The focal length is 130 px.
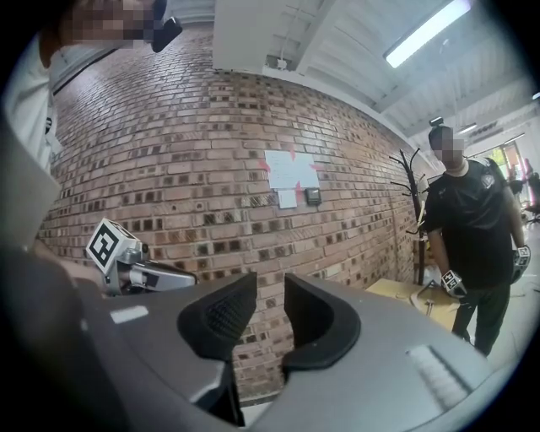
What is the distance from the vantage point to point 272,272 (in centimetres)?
54.4

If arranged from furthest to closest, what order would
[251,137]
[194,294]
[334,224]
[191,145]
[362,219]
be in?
[362,219] > [334,224] > [251,137] > [191,145] > [194,294]

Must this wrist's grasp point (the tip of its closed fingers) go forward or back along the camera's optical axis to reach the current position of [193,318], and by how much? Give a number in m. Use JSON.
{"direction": "back", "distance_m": 0.069}

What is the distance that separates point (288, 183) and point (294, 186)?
3.1cm

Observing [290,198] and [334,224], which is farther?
[334,224]

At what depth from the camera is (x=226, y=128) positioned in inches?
22.86

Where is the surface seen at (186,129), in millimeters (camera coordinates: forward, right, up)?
(521, -431, 426)

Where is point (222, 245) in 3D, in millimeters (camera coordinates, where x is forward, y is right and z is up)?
(503, -200, -139)

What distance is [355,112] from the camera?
1.02m

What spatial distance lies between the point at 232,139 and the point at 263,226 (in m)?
0.46

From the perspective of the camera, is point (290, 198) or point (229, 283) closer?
point (229, 283)

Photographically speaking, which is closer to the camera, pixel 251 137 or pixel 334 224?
pixel 251 137

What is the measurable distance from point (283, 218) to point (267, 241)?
132 mm

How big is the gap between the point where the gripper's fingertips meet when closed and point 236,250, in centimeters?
44.6

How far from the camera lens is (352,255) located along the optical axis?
69.1 centimetres

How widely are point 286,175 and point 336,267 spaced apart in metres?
0.59

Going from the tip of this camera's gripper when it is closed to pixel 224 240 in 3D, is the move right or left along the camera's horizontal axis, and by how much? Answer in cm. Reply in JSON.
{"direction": "left", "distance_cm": 18.3}

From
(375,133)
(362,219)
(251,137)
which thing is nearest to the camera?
(251,137)

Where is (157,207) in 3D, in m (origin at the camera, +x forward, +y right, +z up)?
(0.443, -0.487, 0.020)

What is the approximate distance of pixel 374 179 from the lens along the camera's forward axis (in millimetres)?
880

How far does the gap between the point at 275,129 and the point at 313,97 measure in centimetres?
62.6

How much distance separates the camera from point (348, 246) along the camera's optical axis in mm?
689

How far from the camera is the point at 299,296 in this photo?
0.08 m

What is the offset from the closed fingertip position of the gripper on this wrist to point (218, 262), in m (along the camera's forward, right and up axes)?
(0.381, -0.210, -0.160)

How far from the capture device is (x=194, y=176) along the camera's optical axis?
50.8 cm

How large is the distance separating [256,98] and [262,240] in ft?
2.89

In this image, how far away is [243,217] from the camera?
54.5 cm
